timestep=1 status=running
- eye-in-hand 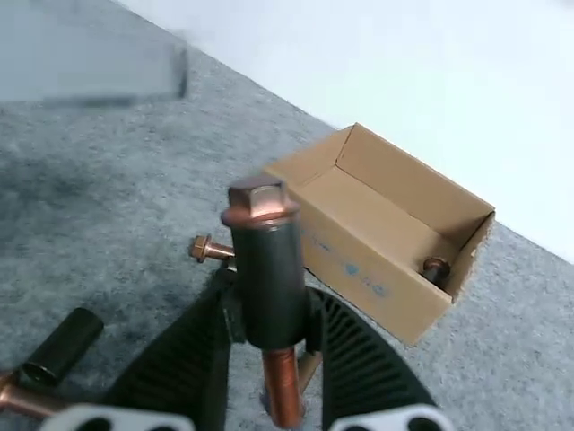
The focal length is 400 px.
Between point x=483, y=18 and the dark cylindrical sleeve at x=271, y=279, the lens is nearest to the dark cylindrical sleeve at x=271, y=279.
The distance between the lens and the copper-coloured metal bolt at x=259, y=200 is 0.101 m.
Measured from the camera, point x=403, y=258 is 0.336 m away.
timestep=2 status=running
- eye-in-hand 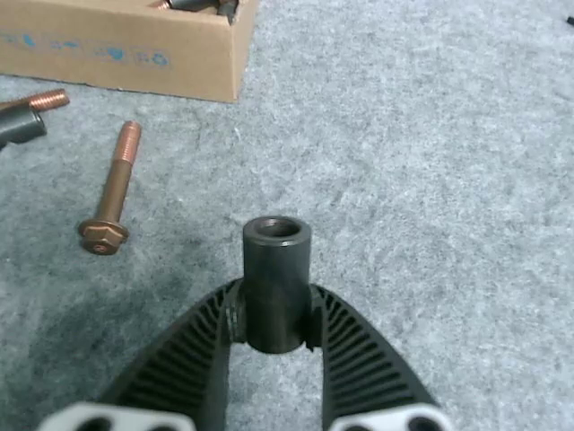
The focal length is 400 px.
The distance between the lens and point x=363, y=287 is 0.182 m.
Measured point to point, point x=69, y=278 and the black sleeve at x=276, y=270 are 0.113 m apart.
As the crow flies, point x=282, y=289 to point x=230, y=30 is 0.135 m.
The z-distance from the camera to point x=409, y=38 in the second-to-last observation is 0.413 m.
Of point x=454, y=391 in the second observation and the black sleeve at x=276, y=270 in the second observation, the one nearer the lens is the black sleeve at x=276, y=270 in the second observation.
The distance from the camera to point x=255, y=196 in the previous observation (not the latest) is 0.101 m.
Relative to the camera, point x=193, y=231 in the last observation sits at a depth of 0.189 m.
